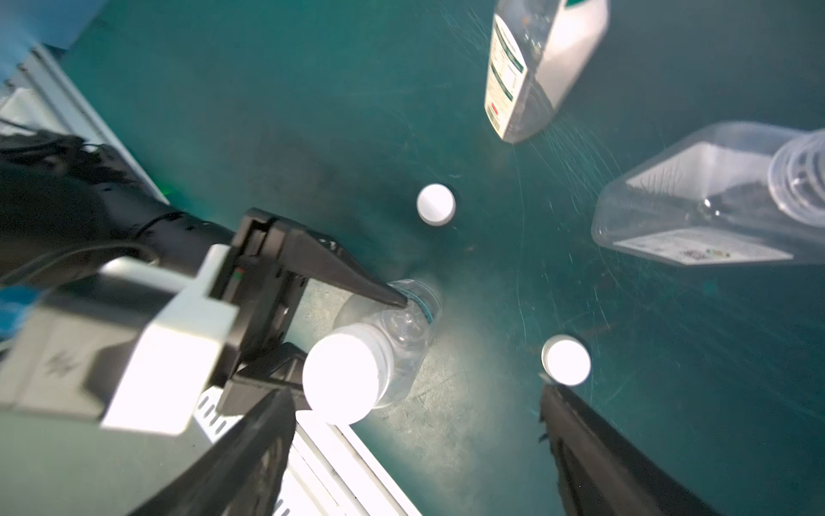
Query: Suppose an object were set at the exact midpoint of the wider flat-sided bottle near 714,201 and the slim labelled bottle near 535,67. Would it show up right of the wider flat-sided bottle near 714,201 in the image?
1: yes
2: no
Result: 2: no
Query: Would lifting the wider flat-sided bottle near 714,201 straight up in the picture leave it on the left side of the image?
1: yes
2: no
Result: 2: no
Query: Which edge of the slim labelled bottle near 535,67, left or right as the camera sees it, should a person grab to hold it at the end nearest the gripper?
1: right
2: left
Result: 2: left
